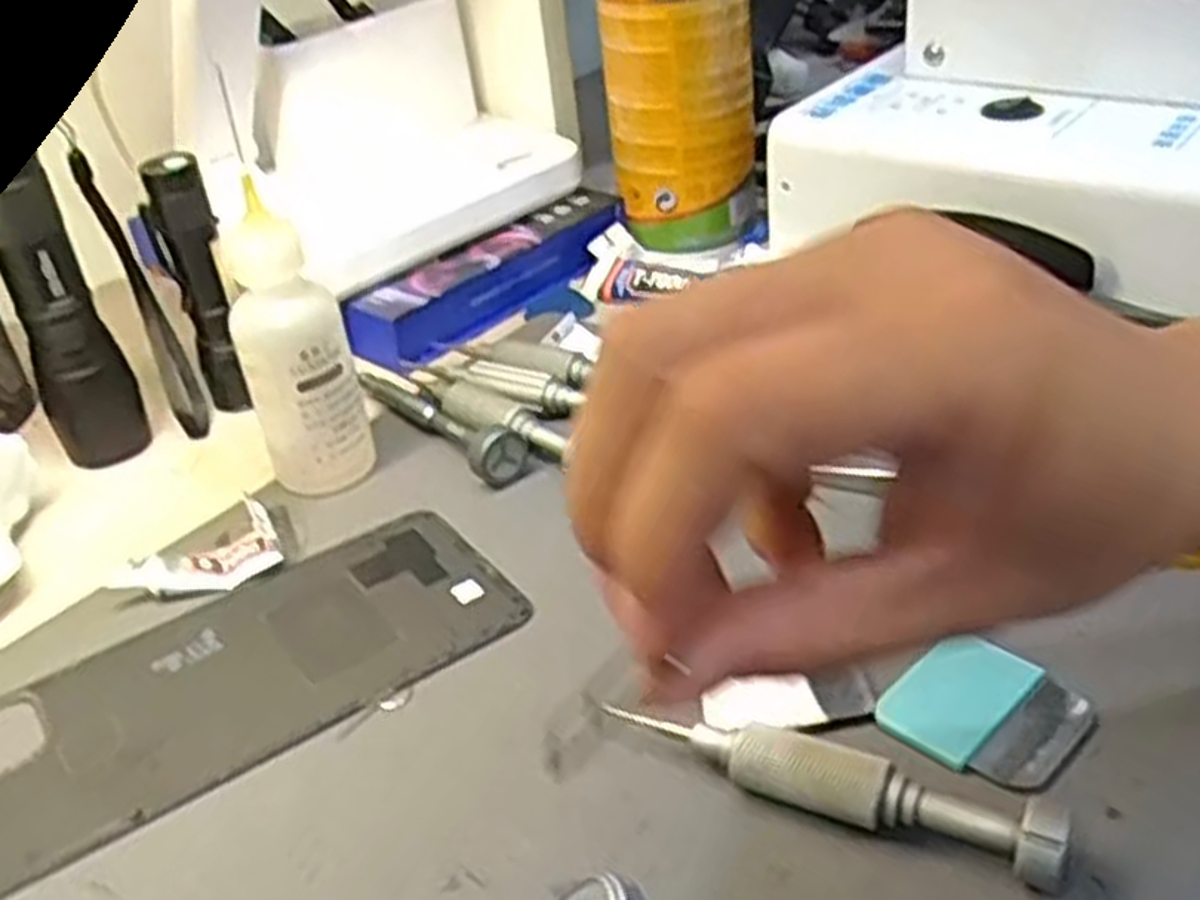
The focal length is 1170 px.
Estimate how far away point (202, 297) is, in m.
0.42
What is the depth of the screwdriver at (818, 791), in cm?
26.1
